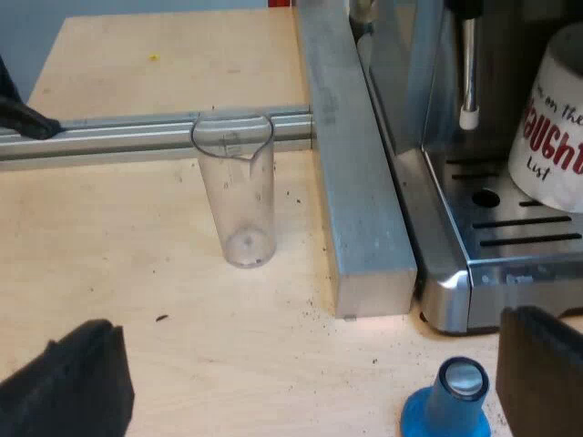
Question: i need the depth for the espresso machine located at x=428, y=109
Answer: ~394 millimetres.

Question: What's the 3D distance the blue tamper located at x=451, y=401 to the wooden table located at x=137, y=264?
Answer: ~249 millimetres.

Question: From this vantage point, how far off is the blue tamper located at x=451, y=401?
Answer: ~267 millimetres.

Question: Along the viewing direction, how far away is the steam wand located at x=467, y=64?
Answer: ~359 millimetres.

